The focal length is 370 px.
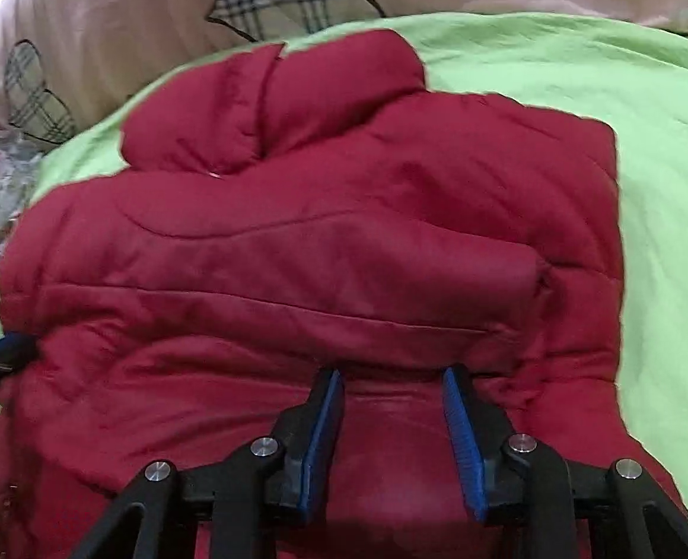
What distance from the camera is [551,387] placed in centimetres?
10.2

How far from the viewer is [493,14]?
261 mm

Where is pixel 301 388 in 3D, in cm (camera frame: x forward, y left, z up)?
(12.0, 1.5, -3.7)

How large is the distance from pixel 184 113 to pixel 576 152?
0.899ft

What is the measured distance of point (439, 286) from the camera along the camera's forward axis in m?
0.099

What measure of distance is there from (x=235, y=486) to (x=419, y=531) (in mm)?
50

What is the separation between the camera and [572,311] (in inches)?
4.04

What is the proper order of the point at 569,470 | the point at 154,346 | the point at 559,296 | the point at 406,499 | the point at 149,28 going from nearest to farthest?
1. the point at 569,470
2. the point at 406,499
3. the point at 559,296
4. the point at 154,346
5. the point at 149,28

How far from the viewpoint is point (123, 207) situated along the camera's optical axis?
0.136 m

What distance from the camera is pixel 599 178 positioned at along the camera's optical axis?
4.27 inches

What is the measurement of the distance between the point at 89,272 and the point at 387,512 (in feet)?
0.480

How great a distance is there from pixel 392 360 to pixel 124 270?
0.109m

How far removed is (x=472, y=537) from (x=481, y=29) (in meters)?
0.364

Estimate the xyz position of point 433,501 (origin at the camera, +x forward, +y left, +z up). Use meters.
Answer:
(0.081, -0.022, -0.059)

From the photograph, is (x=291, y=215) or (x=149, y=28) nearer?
(x=291, y=215)

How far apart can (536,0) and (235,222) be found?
0.354m

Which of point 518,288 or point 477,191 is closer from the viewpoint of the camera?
point 518,288

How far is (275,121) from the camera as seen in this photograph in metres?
0.229

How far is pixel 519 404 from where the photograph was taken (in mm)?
102

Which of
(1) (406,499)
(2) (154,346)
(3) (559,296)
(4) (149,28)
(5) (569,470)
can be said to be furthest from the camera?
(4) (149,28)

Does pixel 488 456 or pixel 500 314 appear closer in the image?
pixel 488 456

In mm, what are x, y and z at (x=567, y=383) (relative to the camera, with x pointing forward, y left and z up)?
(100, -73, -35)

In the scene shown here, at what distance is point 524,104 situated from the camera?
21.7 cm
